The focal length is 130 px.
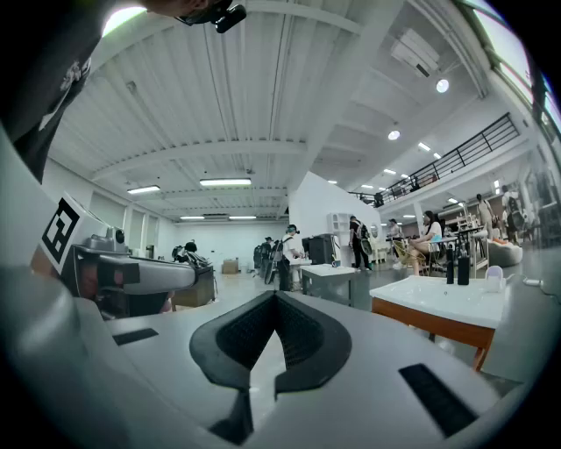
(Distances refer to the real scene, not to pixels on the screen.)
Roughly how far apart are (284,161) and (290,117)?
109.7 centimetres

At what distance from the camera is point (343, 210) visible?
180.74 inches

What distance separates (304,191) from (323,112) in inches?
120.56

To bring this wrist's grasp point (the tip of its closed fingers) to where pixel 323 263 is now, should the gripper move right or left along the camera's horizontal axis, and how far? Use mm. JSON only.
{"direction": "right", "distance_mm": 1067}

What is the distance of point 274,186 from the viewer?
3774 millimetres

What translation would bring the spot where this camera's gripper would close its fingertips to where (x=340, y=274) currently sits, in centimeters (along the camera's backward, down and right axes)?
(-113.1, 44.1, 64.7)

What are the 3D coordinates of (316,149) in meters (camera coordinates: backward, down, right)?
(-2.007, -1.304, 0.642)

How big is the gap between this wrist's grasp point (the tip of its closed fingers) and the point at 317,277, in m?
1.390

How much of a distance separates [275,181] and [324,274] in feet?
9.293

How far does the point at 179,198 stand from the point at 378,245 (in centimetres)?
701.7

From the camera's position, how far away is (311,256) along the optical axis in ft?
10.601

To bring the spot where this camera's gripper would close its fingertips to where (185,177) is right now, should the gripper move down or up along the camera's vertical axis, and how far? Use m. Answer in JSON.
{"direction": "up", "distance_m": 1.311}

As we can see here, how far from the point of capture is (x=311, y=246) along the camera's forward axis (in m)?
3.245

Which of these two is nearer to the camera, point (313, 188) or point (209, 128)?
point (209, 128)

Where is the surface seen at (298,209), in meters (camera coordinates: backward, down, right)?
(-3.523, -0.471, 0.553)

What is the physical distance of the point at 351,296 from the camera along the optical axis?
1.226m

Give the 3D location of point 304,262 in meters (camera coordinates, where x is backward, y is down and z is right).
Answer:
(-2.547, 0.715, 0.528)

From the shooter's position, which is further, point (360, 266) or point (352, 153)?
point (352, 153)

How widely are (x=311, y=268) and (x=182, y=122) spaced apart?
2902mm

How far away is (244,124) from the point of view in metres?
1.682

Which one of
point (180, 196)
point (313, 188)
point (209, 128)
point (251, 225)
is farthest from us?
point (251, 225)

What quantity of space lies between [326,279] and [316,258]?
192.5 cm

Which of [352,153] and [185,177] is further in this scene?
[352,153]

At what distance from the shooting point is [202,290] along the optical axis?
6.274ft

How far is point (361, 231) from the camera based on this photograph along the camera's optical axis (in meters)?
3.065

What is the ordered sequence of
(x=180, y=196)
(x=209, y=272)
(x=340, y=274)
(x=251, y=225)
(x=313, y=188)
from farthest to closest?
(x=251, y=225) → (x=313, y=188) → (x=180, y=196) → (x=209, y=272) → (x=340, y=274)

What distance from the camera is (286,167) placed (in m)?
2.875
